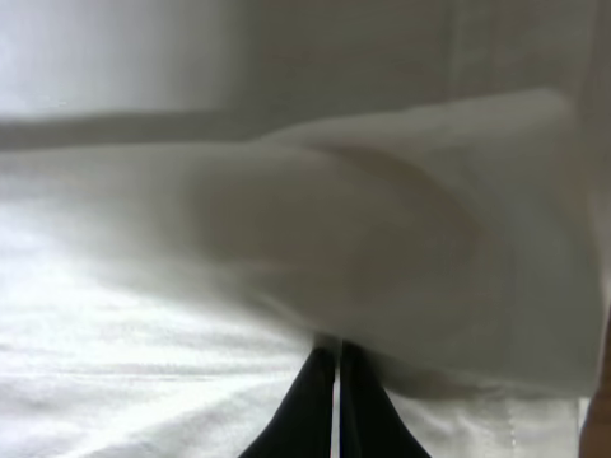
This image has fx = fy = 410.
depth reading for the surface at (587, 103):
6.8 centimeters
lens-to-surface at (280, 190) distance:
8.4 centimeters
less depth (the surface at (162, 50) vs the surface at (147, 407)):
the surface at (162, 50)
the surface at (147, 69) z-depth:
7.8 centimeters
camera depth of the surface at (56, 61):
8.0 centimeters
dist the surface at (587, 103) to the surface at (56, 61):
9.6 centimeters
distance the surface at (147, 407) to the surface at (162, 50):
9.0 centimeters
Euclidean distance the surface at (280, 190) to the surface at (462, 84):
3.9 centimeters
